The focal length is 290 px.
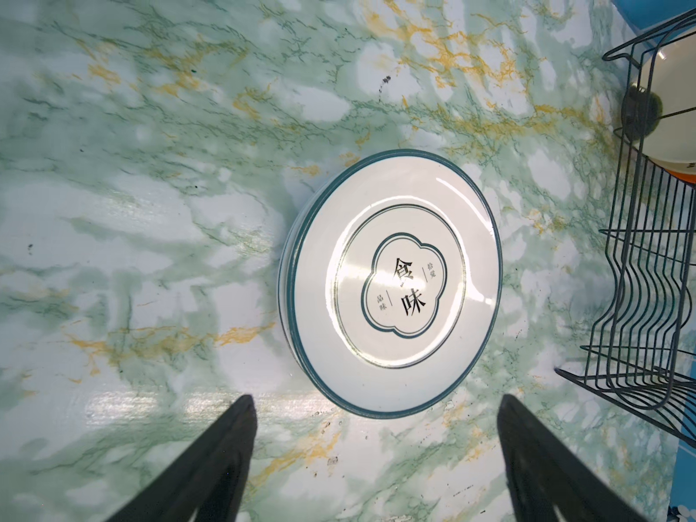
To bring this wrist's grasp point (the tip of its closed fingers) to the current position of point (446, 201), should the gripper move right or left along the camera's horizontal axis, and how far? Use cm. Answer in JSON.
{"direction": "right", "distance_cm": 7.2}

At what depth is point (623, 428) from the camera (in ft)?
1.466

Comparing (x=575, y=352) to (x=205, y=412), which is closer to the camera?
(x=205, y=412)

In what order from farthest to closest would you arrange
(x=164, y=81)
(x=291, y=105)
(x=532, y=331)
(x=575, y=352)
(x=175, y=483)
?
(x=575, y=352) > (x=532, y=331) > (x=291, y=105) > (x=164, y=81) > (x=175, y=483)

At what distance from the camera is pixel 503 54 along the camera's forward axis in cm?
27.7

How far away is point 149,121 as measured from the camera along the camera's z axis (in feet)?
0.583

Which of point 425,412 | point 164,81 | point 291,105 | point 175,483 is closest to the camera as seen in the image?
point 175,483

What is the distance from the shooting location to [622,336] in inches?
16.60

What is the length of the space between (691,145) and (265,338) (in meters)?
0.494

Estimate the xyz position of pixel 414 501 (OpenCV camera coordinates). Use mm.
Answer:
(66, 215, 287)

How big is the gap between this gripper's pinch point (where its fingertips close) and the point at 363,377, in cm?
11.9

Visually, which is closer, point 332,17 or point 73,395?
point 73,395

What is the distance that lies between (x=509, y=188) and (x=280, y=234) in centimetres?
24.4

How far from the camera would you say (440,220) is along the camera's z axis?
23.0cm

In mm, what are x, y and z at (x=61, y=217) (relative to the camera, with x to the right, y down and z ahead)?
(-153, -22, 169)

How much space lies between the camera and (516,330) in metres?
0.323

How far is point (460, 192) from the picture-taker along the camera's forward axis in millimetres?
223

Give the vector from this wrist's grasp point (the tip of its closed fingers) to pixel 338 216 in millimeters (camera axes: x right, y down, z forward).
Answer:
(-13, -73, 93)

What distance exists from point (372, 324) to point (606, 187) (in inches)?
15.65

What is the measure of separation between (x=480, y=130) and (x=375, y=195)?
6.19 inches

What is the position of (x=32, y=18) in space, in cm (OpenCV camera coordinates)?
(-15.9, -11.5, 15.5)

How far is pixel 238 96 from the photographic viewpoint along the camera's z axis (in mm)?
194

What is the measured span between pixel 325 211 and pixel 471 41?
8.86 inches

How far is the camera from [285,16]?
19.8 cm

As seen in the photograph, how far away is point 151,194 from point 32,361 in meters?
0.101

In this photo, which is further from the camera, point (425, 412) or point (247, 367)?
point (425, 412)

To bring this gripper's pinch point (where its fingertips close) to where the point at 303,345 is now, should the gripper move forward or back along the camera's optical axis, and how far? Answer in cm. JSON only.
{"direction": "forward", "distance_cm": 9.0}
